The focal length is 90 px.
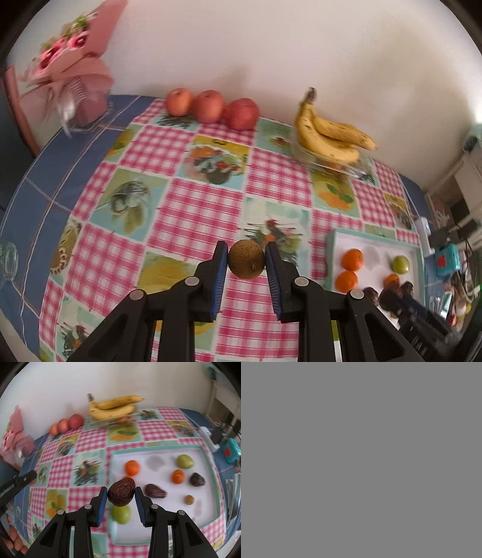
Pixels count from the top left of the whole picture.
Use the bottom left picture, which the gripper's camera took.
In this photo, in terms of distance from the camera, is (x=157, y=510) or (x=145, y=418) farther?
(x=145, y=418)

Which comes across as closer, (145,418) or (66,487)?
(66,487)

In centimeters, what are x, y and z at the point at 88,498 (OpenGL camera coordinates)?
(-8.1, -8.2, -21.3)

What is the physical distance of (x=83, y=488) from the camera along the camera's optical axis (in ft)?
0.746

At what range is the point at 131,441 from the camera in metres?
0.265

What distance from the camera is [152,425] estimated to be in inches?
11.45

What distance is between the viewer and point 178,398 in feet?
0.981

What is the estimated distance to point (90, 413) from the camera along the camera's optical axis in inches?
10.52

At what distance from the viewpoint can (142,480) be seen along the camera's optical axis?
8.22 inches

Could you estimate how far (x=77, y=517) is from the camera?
5.7cm

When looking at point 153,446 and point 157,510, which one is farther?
point 153,446

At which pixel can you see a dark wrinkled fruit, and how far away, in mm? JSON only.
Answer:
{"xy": [121, 493], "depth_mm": 107}

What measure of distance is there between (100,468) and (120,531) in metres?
0.168

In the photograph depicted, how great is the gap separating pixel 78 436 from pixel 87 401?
0.182 meters

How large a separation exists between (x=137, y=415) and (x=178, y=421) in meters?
0.177

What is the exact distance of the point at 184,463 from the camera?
0.590 ft

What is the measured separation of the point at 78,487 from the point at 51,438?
380 millimetres

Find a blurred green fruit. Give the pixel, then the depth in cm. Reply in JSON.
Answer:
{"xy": [121, 514], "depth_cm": 15.5}

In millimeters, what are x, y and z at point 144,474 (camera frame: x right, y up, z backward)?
(59, -21, -215)

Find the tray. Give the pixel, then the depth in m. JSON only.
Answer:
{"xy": [158, 452], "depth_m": 0.230}
